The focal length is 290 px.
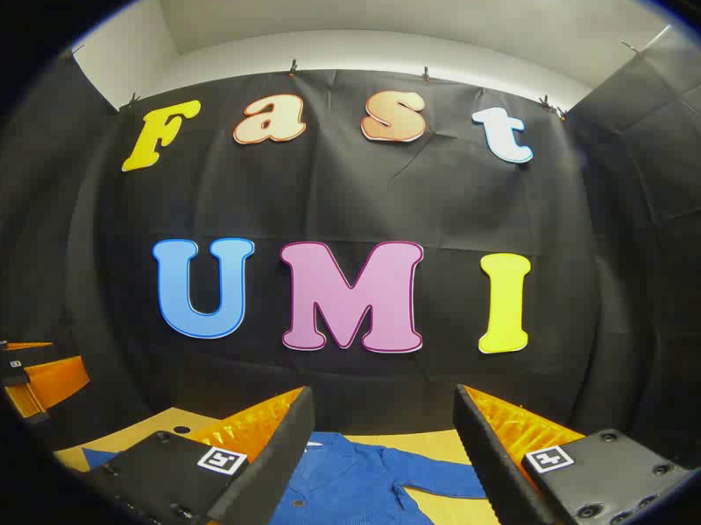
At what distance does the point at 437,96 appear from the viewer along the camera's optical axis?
85.2 centimetres

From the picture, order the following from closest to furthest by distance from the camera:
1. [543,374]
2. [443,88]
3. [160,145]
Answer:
[543,374]
[160,145]
[443,88]

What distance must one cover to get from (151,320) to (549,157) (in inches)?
58.41

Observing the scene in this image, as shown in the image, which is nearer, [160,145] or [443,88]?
[160,145]

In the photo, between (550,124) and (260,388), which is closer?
(260,388)

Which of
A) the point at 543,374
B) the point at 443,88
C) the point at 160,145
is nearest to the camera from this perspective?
the point at 543,374

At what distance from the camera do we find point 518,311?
2.208ft

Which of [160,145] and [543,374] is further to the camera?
[160,145]

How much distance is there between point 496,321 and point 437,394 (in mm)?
284

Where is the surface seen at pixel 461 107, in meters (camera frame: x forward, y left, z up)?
(0.842, -0.394, 0.668)

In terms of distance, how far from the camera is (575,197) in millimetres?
739

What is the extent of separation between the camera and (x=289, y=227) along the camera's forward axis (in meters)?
0.759

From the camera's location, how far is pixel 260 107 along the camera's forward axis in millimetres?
808

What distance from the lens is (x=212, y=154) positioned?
758 mm

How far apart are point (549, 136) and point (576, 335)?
86.7cm

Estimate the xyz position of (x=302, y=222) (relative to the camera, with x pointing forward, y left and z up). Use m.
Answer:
(0.758, 0.132, 0.124)

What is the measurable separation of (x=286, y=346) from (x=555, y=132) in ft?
4.381

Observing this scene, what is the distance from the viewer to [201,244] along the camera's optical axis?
72.9 centimetres

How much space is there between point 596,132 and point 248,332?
148.4 cm

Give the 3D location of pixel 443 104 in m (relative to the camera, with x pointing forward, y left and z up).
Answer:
(0.843, -0.324, 0.668)

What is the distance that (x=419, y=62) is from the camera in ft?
3.270

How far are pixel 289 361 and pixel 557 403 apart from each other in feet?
2.927

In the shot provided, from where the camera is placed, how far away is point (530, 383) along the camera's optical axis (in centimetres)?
65.6
